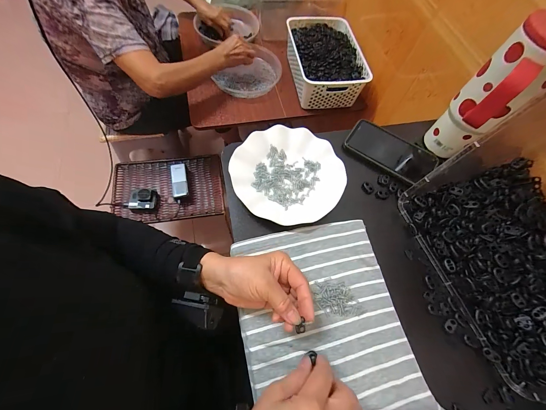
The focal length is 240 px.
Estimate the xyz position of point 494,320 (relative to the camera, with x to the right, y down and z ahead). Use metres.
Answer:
(0.304, 0.158, 0.335)

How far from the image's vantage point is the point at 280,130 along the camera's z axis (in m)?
0.44

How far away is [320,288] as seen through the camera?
1.144 feet

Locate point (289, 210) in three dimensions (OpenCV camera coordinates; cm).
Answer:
(2.7, 0.9, 38.9)

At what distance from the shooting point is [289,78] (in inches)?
31.32

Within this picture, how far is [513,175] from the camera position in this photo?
365mm

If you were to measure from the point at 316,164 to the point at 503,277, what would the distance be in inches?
12.34

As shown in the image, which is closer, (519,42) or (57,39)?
(519,42)

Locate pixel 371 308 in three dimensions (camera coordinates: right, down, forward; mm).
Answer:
(139, 145, 344)

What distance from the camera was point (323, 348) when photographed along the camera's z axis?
0.32 metres

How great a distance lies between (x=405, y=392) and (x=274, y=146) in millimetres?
399

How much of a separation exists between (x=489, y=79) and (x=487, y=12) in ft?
0.78

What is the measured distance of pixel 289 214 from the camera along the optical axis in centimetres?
38.3

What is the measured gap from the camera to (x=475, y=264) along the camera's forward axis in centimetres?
35.5

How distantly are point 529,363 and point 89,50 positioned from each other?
1069 mm

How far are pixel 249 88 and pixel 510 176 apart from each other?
0.70m

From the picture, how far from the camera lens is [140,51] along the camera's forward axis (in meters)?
0.60

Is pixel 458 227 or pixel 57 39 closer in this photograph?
pixel 458 227

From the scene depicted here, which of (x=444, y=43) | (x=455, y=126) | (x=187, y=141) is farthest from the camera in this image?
(x=187, y=141)

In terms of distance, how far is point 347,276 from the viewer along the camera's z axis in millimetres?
361

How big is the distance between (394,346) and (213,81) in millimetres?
797

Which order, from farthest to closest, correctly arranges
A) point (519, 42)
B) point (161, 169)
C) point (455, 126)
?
point (161, 169)
point (455, 126)
point (519, 42)

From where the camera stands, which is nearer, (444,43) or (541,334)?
(541,334)
